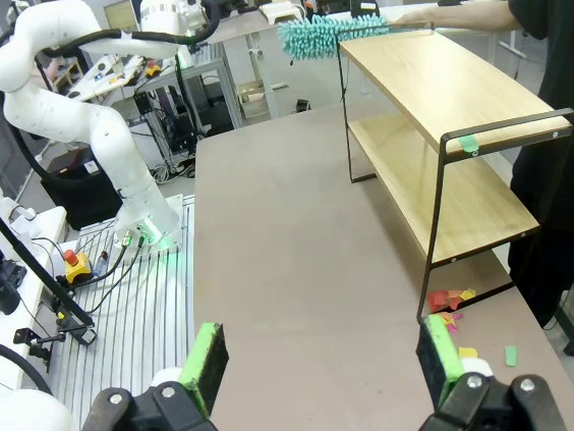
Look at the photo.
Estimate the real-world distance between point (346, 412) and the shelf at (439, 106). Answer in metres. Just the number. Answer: 0.436
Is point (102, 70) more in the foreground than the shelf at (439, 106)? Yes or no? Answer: no
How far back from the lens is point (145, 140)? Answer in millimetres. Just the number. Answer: 2487
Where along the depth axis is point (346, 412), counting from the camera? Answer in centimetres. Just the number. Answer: 49.2
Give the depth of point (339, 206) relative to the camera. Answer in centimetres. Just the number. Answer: 80.5
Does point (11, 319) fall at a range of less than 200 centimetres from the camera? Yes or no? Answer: yes
